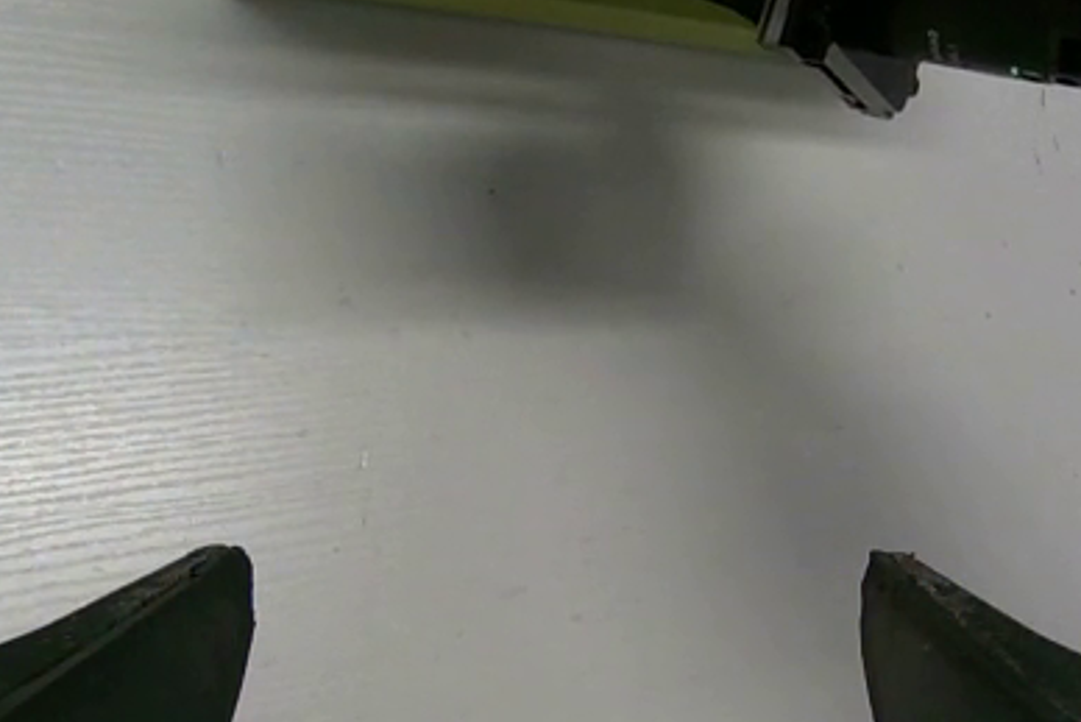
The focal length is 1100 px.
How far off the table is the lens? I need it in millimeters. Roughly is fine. The camera is at 298 millimeters.
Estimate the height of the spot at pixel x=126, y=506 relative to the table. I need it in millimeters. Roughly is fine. Its height is 0 millimeters.
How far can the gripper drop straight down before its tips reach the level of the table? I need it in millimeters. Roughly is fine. The drop is 169 millimeters.
